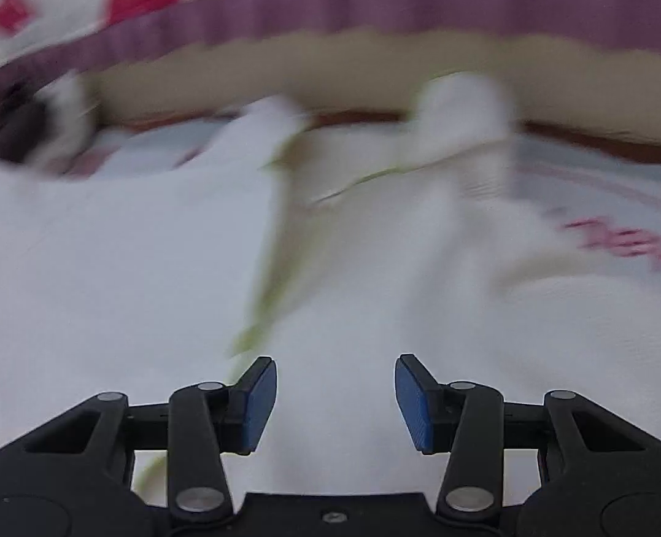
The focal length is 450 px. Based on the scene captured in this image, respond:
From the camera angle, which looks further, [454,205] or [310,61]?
[310,61]

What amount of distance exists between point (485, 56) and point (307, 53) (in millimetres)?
140

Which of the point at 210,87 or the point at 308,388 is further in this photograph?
the point at 210,87

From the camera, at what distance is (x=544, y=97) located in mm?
250

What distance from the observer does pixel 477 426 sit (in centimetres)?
7.7

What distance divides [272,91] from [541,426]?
36.5 cm

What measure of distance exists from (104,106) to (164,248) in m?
0.347

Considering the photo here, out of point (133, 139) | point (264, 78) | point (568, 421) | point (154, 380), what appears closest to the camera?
point (568, 421)

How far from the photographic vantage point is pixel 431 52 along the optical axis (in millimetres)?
270

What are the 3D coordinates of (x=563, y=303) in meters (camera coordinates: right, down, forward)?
(0.094, 0.015, 0.167)

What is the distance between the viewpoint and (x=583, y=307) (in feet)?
0.527

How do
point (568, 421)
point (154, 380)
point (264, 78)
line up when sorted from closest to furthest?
point (568, 421) < point (154, 380) < point (264, 78)

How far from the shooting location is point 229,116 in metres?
0.416

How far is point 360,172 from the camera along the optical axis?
274 mm

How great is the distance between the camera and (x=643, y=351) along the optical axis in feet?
0.453

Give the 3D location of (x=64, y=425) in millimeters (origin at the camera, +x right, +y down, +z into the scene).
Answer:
(-51, 30, 72)

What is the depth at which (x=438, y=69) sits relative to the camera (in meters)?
0.277

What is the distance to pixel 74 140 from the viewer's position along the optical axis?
1.548ft

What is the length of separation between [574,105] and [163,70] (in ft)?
1.280

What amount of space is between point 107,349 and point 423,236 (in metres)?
0.203

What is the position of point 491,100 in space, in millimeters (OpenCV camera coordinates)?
(92, -95, 234)

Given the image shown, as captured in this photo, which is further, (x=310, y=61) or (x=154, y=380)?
(x=310, y=61)

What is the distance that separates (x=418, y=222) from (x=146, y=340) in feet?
0.553
